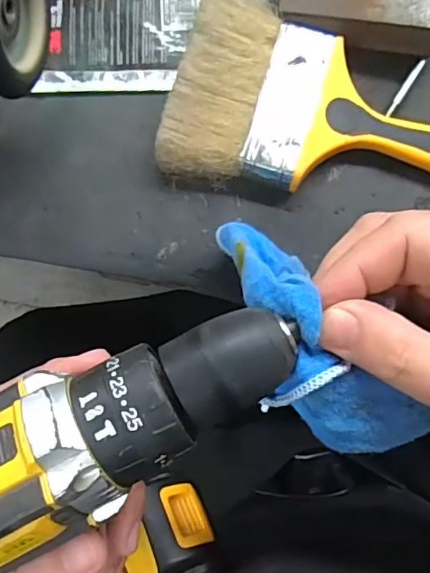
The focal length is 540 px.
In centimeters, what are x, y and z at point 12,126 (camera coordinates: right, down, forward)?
(-13.6, -10.6, 36.7)

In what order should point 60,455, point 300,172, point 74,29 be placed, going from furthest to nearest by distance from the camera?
point 74,29 > point 300,172 > point 60,455

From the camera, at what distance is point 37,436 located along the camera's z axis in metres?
0.180

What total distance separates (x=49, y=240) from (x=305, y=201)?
0.554 ft

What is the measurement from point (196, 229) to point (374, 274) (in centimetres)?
16.6

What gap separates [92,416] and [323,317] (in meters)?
0.092

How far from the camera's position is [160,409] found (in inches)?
7.34

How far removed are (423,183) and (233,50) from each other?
14.4 cm

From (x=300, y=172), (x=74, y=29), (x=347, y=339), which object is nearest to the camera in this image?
(x=347, y=339)

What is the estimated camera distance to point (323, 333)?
8.04 inches

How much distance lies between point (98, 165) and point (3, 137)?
2.64 inches

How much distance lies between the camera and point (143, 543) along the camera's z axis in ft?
0.994

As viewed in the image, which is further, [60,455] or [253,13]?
[253,13]

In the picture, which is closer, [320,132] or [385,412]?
[385,412]

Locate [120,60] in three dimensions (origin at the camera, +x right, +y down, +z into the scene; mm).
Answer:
(-63, -149, 366)

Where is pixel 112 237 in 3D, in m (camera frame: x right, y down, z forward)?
(-0.067, -0.031, 0.352)

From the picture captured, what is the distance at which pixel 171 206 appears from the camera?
0.351 m

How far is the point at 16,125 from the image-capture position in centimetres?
36.7

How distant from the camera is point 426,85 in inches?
14.32

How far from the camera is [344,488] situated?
1.347 feet

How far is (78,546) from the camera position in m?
0.213

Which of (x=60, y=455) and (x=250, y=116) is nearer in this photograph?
(x=60, y=455)

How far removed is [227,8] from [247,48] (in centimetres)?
2.7
